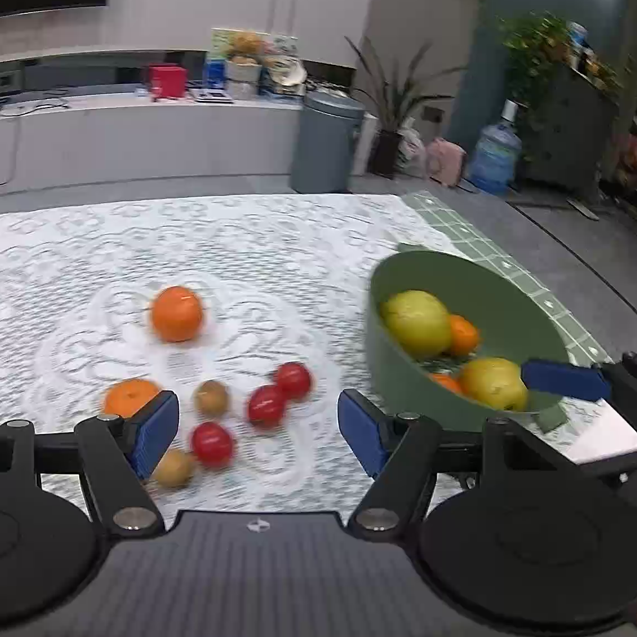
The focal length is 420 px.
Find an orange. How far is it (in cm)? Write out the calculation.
Pixel: (177, 311)
Edges: (177, 286), (177, 341)
Apparent size = 341 - 286 = 55 px
True size ≈ 4.6 cm
Distance from the camera = focal length · true size / apparent size = 420 · 4.6 / 55 = 35.1 cm
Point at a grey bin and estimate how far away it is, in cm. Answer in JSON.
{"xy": [331, 123], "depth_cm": 142.8}
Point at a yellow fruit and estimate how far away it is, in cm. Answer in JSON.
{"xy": [417, 318], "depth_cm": 33.3}
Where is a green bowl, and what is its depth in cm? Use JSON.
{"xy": [515, 328], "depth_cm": 35.1}
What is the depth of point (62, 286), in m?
0.387
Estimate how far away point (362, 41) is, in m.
1.700
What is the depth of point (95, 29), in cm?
129.7
